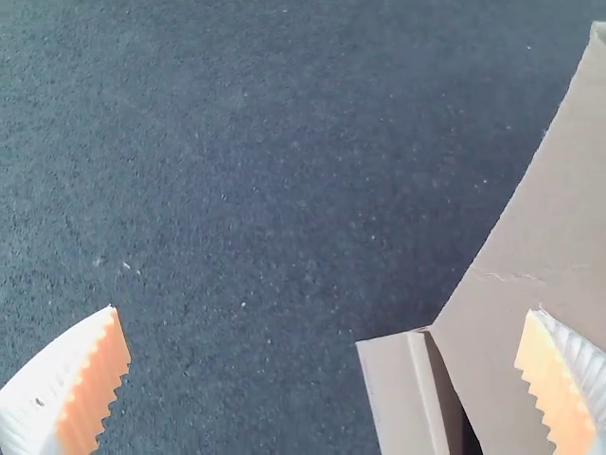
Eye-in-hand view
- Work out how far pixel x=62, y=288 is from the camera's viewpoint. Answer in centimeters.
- approx. 23.9 centimeters
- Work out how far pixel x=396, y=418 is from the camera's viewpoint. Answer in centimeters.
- approx. 21.4 centimeters
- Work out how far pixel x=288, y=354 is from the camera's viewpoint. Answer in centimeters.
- approx. 25.3 centimeters
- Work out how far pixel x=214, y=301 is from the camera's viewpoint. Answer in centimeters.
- approx. 25.2 centimeters
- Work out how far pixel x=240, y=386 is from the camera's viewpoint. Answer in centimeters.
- approx. 24.5 centimeters
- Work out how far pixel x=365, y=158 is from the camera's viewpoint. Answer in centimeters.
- approx. 28.4 centimeters
